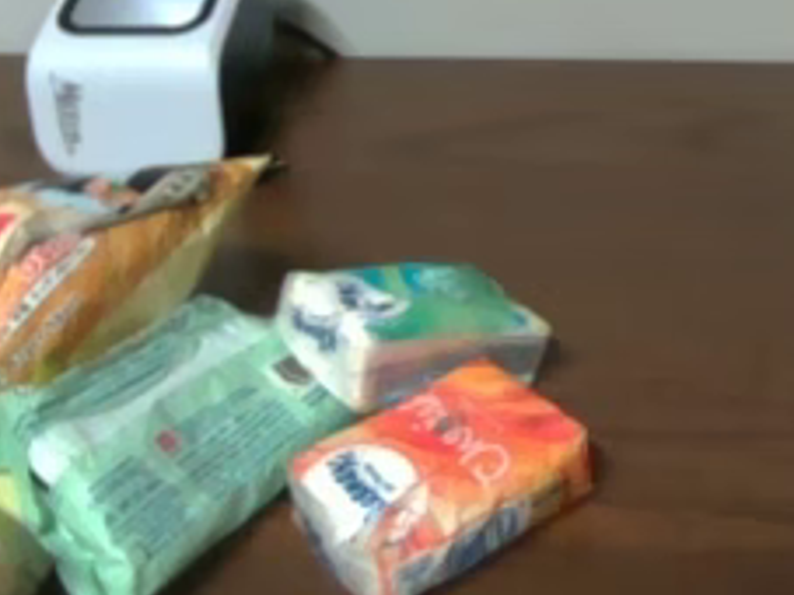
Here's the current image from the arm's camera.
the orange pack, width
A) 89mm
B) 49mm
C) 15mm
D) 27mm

B

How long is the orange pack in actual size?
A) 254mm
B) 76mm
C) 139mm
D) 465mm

B

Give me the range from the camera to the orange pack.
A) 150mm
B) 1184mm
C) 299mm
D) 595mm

C

